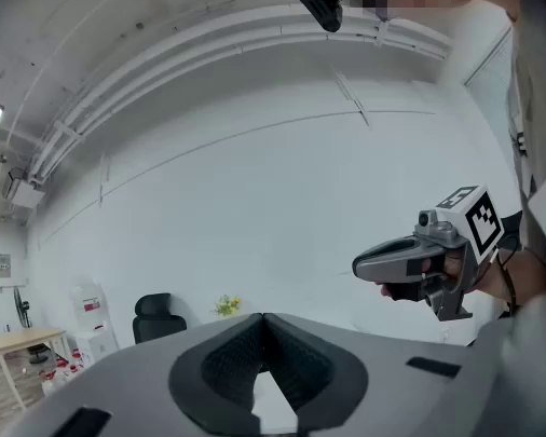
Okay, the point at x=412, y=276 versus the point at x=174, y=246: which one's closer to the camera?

the point at x=412, y=276

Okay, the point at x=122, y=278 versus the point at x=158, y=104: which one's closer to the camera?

the point at x=122, y=278

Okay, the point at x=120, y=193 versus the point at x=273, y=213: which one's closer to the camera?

the point at x=273, y=213

